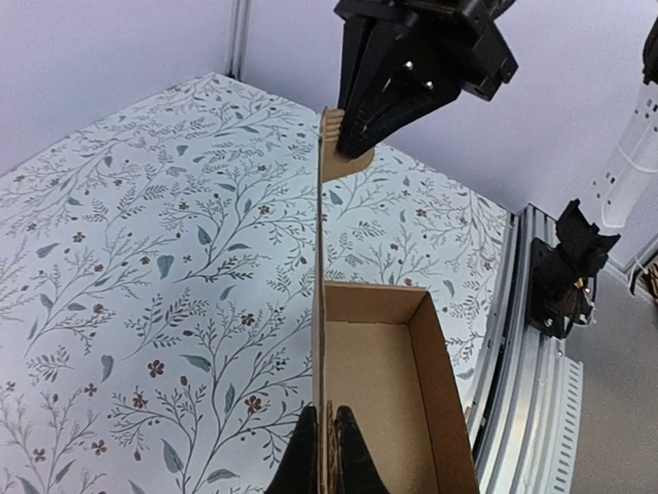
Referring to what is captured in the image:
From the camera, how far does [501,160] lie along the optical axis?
2.037 ft

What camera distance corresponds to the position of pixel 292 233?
437 mm

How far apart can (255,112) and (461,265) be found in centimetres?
45.5

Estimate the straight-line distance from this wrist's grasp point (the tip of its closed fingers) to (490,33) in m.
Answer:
0.178

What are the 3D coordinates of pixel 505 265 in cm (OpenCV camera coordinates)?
(27.6, 3.7, 49.1)

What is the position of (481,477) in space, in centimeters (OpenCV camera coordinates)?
(15.4, 23.4, 27.0)

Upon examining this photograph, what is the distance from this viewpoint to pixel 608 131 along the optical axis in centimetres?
47.8

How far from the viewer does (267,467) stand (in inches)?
9.82

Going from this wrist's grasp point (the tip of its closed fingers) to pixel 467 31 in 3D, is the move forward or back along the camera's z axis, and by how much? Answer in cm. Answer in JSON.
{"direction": "forward", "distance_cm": 4.1}

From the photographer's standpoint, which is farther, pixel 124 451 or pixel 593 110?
pixel 593 110

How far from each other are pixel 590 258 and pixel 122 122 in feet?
2.486

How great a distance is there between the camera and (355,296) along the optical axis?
0.284 m

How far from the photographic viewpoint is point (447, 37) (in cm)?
14.5

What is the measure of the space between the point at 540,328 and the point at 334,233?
31.5cm

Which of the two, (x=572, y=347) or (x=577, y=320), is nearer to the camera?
(x=572, y=347)

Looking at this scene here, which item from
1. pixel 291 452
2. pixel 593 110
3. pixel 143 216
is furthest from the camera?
pixel 593 110

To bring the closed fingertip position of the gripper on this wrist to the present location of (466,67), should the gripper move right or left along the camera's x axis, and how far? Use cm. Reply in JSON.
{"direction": "right", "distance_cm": 7.4}

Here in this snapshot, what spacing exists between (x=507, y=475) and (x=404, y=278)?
264 mm

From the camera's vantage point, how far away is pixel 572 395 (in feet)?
1.140

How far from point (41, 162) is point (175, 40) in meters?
0.352

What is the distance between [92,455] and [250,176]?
1.323ft

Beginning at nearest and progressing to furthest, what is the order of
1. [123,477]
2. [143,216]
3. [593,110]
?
1. [123,477]
2. [143,216]
3. [593,110]

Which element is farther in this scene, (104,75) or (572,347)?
(104,75)

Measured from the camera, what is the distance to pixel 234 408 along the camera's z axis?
0.279 m

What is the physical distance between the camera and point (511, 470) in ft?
0.903

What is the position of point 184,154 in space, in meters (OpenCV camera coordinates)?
(-0.217, -0.132, 0.498)

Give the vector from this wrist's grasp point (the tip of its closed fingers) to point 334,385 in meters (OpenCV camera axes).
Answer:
(0.007, 0.064, 0.176)
